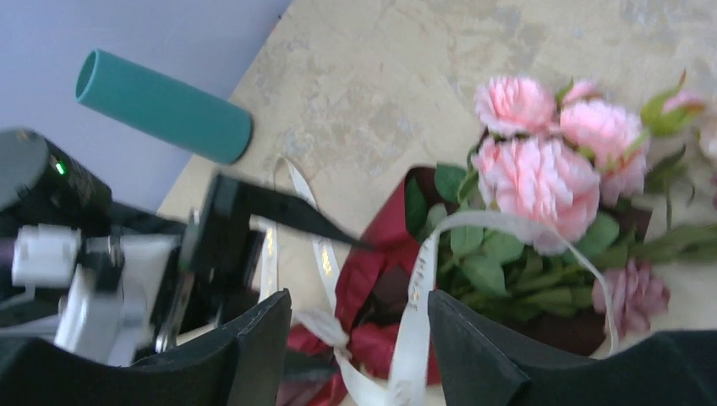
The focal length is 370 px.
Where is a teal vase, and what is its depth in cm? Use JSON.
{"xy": [128, 92], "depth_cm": 45.1}
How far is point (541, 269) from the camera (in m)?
0.26
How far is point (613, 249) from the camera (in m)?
0.23
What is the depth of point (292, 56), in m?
0.58
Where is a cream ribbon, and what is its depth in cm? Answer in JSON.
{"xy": [325, 320], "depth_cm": 35.3}
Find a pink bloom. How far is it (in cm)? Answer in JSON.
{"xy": [539, 181], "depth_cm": 22.1}
